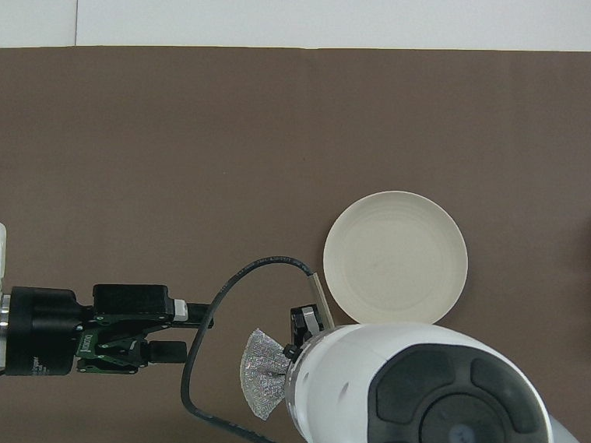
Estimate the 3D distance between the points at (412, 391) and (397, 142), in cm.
74.3
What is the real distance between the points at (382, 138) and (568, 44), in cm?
35.5
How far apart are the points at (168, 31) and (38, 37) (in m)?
0.221
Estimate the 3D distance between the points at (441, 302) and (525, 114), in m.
0.350
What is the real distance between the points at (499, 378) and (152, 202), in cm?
76.2
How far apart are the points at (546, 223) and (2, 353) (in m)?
0.794
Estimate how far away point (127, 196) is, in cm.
87.9
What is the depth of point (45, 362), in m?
0.435
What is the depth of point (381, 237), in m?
0.858
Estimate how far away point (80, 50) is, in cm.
89.1
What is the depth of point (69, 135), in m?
0.881
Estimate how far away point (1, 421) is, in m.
0.824
